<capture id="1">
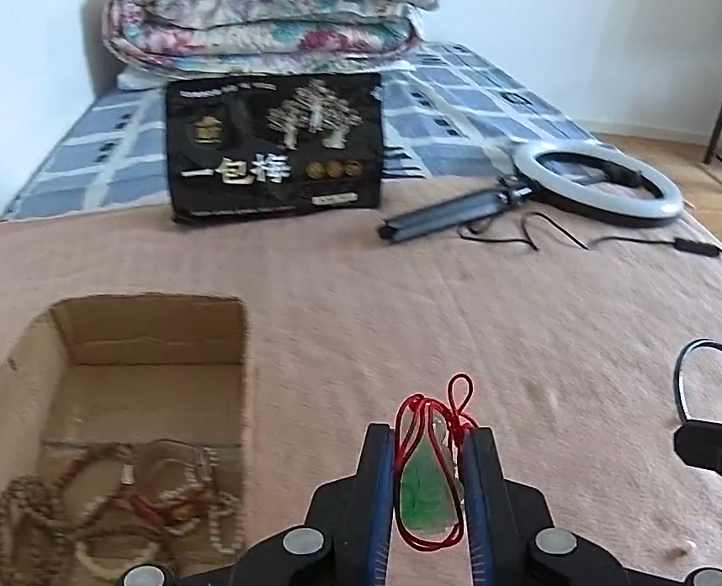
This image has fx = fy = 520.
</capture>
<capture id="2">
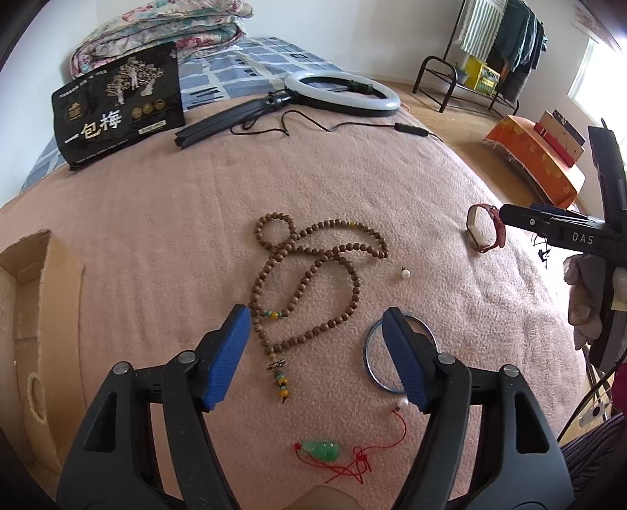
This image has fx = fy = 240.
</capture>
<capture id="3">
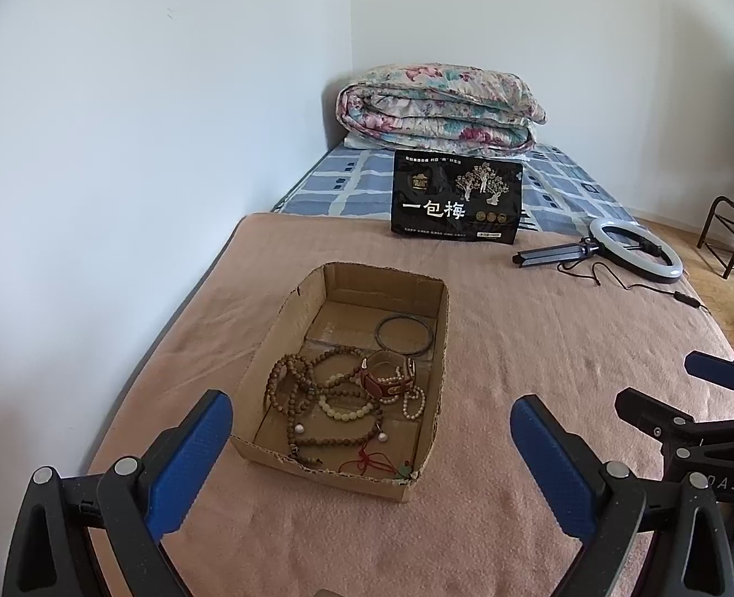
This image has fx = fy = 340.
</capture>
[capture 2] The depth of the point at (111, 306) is one hundred fifty-eight millimetres.
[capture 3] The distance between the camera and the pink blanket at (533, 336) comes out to four hundred nine millimetres.
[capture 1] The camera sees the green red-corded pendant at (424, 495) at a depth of one hundred sixteen millimetres.
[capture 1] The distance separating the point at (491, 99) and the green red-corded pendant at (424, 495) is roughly one thousand sixty millimetres.
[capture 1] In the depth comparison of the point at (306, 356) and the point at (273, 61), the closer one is the point at (306, 356).
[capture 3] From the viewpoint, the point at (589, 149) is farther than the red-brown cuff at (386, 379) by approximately one thousand eighteen millimetres.
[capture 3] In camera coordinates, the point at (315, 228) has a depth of six hundred twenty-five millimetres.
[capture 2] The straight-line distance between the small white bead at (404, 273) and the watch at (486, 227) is one hundred seventy-six millimetres.
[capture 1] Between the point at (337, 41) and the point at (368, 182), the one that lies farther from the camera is the point at (337, 41).
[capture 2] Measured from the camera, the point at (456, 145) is one thousand one hundred two millimetres away.
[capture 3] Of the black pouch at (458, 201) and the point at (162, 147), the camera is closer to the point at (162, 147).
